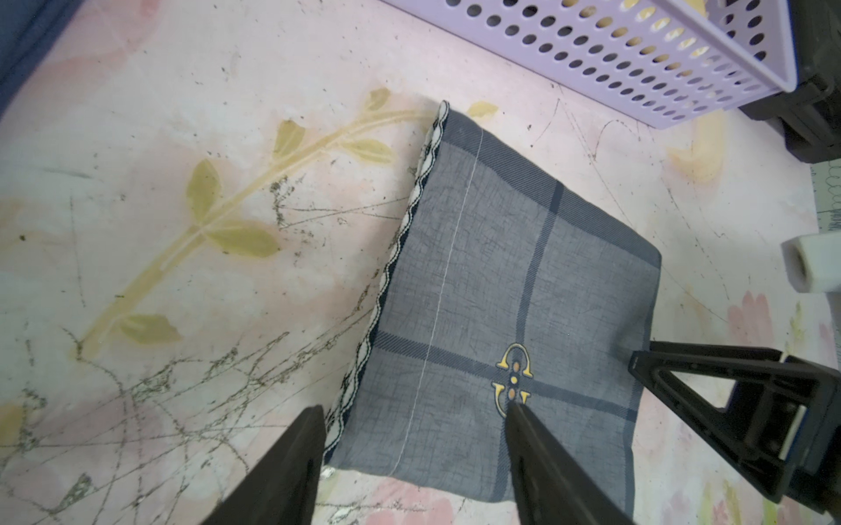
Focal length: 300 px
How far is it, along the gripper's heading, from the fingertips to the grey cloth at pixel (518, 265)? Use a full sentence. Looking down the gripper's axis, the fingertips are behind the grey cloth at pixel (518, 265) by 10.1 cm.
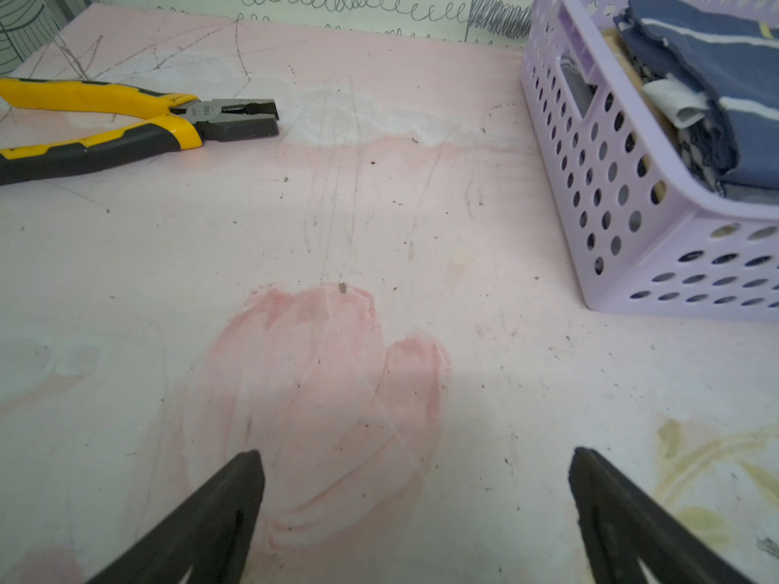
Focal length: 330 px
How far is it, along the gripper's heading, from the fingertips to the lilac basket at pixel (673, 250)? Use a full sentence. Looking down the gripper's axis, the fingertips are behind the lilac basket at pixel (673, 250) by 5.8 cm.
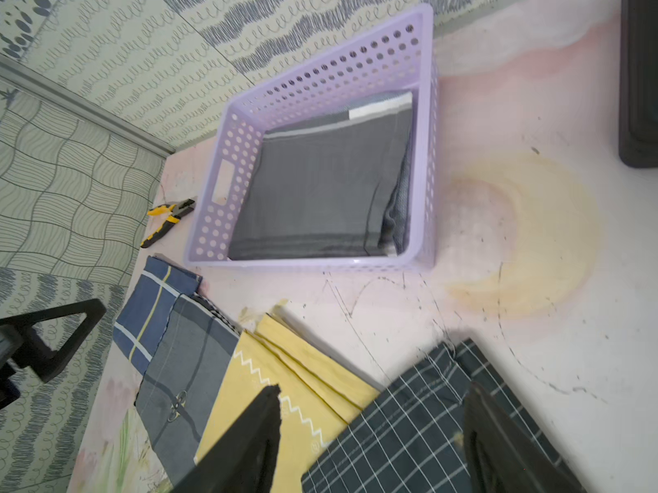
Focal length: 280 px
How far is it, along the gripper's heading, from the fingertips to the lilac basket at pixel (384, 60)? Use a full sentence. Looking down the gripper's axis, the fingertips are behind the lilac basket at pixel (384, 60) by 33.2 cm.
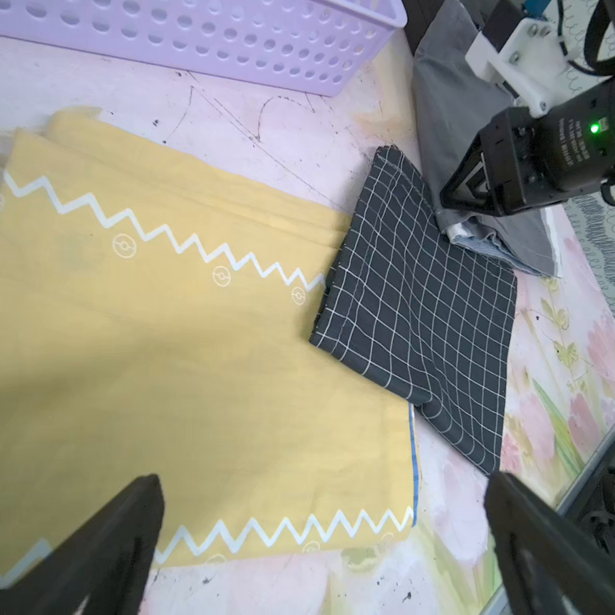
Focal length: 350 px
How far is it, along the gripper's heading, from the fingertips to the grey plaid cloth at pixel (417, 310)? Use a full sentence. Looking down the gripper's axis, the fingertips are behind the grey plaid cloth at pixel (417, 310) by 18.0 cm.
